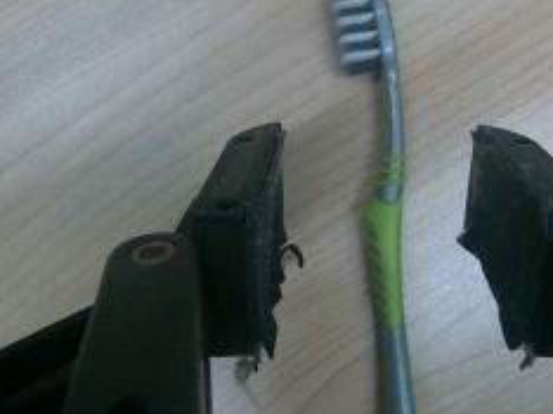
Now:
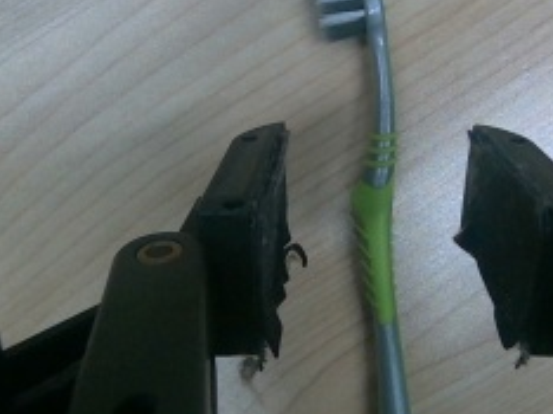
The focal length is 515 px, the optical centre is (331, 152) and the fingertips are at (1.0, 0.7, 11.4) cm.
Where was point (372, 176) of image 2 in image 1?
[383, 193]
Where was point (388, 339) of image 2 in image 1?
[396, 343]
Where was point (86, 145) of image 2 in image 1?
[130, 160]
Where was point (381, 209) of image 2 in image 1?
[391, 222]
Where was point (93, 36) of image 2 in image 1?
[142, 66]
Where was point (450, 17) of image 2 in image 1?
[452, 59]
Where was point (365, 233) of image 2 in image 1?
[377, 244]
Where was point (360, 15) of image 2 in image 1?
[376, 53]
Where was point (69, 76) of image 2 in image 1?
[120, 99]
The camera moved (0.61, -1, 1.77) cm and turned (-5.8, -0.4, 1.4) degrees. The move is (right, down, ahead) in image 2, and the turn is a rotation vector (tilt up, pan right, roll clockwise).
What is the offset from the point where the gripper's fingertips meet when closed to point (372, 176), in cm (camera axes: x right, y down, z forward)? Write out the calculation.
Match in image 1: (383, 193)
Lens distortion: small
Without the rotation = (383, 193) rotated by (5.8, 0.4, -1.4) degrees = (387, 139)
Disparity in y = 139 − 176 = -37 px
Pixels from centre = 139 − 152 = -13 px
Depth = (focal length × move down − pixels from centre × move ahead) / disparity = (515 × (-1) − (-13) × 1.77) / (-37) = (-515 − (-23.01)) / (-37) = -491.99 / (-37) = 13.3 cm
Right of the camera = (x − centre x) × depth / focal length = (372 − 331) × 13.3 / 515 = 1.1 cm
Down from the camera = (y − centre y) × depth / focal length = (176 − 152) × 13.3 / 515 = 0.6 cm
From the fingertips = (right, down, depth) − fingertips = (1.1, 0.6, 13.3) − (1.0, 0.7, 11.4) = (0.1, -0.1, 1.9) cm
Between the fingers? no
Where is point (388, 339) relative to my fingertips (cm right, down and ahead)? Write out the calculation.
Match in image 1: (396, 343)
Lens distortion: small
Without the rotation = (396, 343) rotated by (5.8, 0.4, -1.4) degrees = (401, 284)
Disparity in y = 284 − 339 = -55 px
Pixels from centre = 284 − 152 = 132 px
Depth = (focal length × move down − pixels from centre × move ahead) / disparity = (515 × (-1) − 132 × 1.77) / (-55) = (-515 − 233.64) / (-55) = -748.64 / (-55) = 13.6 cm
Right of the camera = (x − centre x) × depth / focal length = (388 − 331) × 13.6 / 515 = 1.5 cm
Down from the camera = (y − centre y) × depth / focal length = (339 − 152) × 13.6 / 515 = 4.9 cm
From the fingertips = (right, down, depth) − fingertips = (1.5, 4.9, 13.6) − (1.0, 0.7, 11.4) = (0.5, 4.2, 2.2) cm
Between the fingers? no
